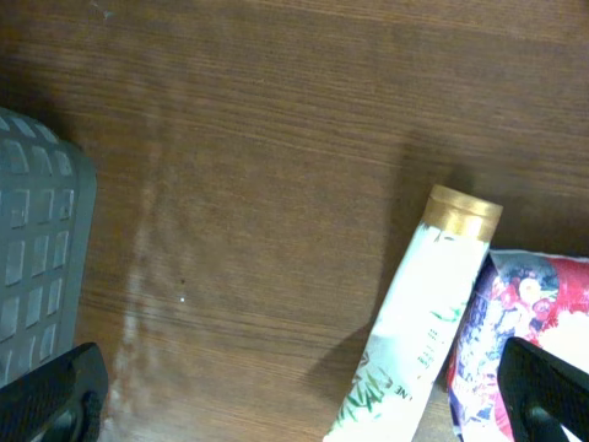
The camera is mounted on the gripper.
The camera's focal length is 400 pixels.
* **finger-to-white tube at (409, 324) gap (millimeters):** 204
